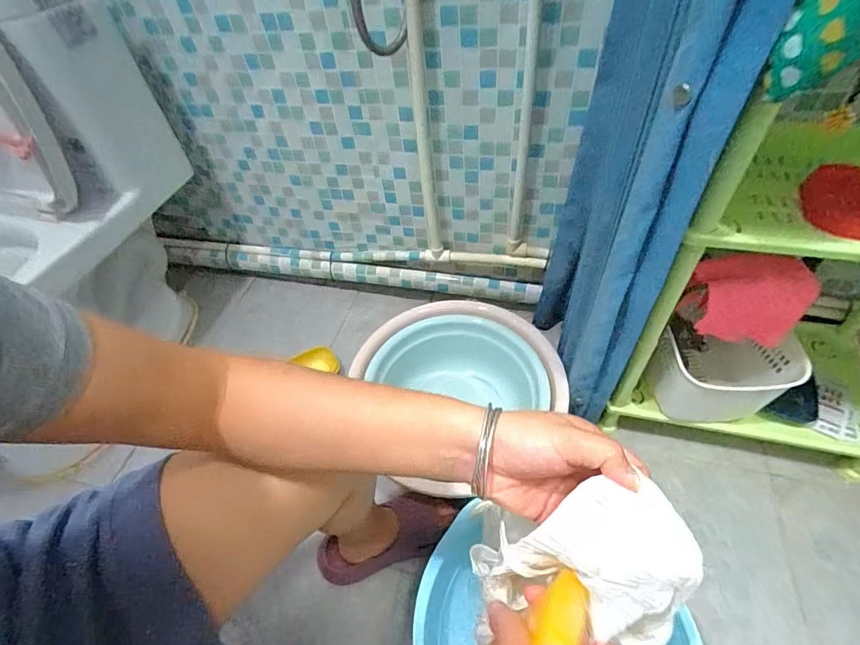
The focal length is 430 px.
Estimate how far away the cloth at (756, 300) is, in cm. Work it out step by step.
Edge pixels: (686, 286), (813, 304)
Actual size ≈ 19.3 cm
Apparent size = √((813 − 686)² + (304 − 286)²) = 128 px
Depth = focal length × actual size ÷ apparent size = 430 × 19.3 ÷ 128 = 64.8 cm
